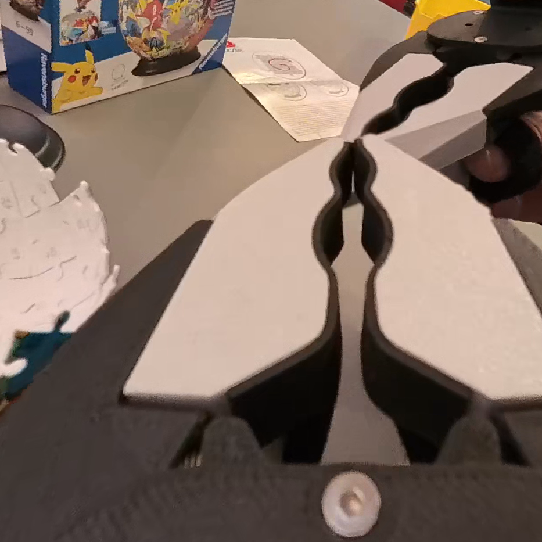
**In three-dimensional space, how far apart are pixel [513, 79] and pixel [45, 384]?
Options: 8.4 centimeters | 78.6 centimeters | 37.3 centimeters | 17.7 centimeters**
17.7 centimeters

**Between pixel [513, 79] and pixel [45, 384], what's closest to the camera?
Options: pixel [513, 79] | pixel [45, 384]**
pixel [45, 384]

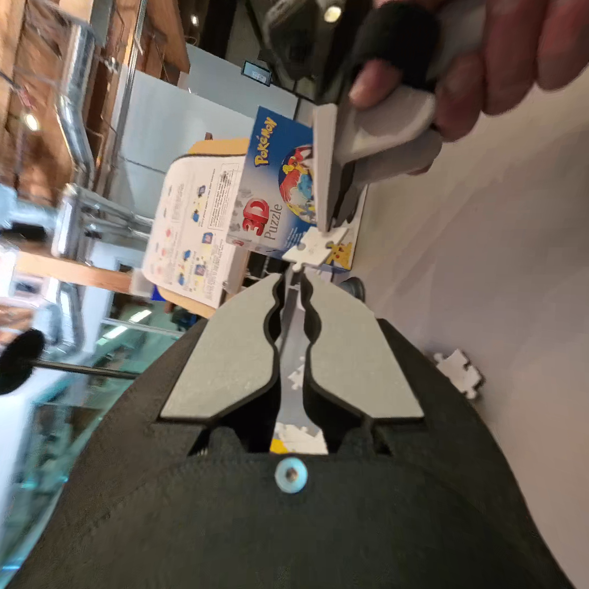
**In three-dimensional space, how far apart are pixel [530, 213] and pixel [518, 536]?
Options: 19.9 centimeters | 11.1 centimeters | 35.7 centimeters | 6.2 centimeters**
19.9 centimeters

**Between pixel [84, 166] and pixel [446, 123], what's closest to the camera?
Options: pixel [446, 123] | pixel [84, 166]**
pixel [446, 123]

